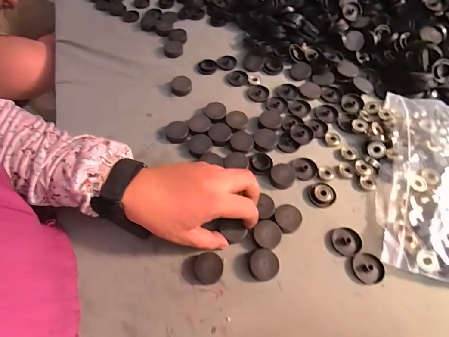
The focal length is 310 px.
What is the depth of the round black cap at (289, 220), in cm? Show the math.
Endpoints: (288, 204), (288, 234)
Actual span ≈ 3.6 cm
Span in the image = 234 − 204 = 30 px
Depth = focal length × actual span / span in the image = 310 × 3.6 / 30 = 37.2 cm
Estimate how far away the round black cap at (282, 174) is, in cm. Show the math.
Endpoints: (269, 176), (296, 176)
Actual span ≈ 3.6 cm
Span in the image = 296 − 269 = 27 px
Depth = focal length × actual span / span in the image = 310 × 3.6 / 27 = 41.3 cm
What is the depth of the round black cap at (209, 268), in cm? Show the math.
Endpoints: (207, 251), (207, 285)
Actual span ≈ 3.8 cm
Span in the image = 285 − 251 = 34 px
Depth = focal length × actual span / span in the image = 310 × 3.8 / 34 = 34.6 cm
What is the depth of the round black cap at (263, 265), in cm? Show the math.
Endpoints: (262, 248), (262, 282)
Actual span ≈ 3.8 cm
Span in the image = 282 − 248 = 34 px
Depth = focal length × actual span / span in the image = 310 × 3.8 / 34 = 34.6 cm
